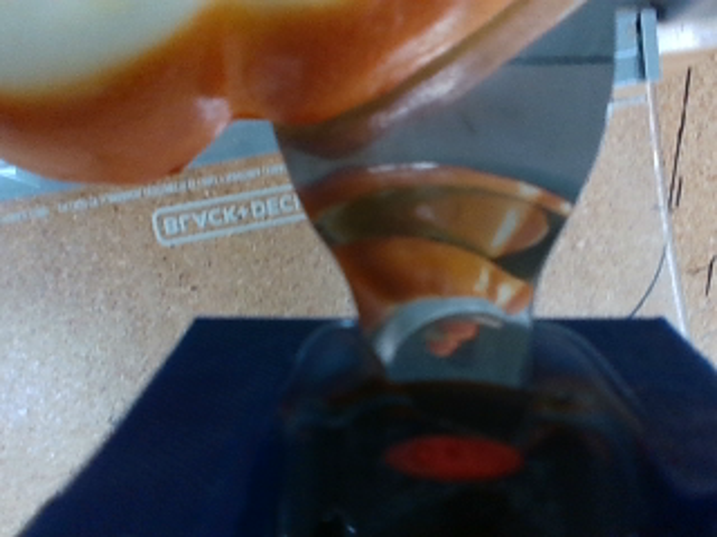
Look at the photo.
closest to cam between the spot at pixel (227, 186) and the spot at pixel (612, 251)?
the spot at pixel (227, 186)
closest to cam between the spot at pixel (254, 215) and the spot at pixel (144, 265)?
the spot at pixel (254, 215)
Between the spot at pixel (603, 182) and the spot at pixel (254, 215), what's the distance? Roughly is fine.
~16 cm
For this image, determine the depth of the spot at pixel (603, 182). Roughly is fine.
~30 cm
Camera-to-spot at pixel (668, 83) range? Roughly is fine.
~31 cm
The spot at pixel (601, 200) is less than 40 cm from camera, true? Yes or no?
yes
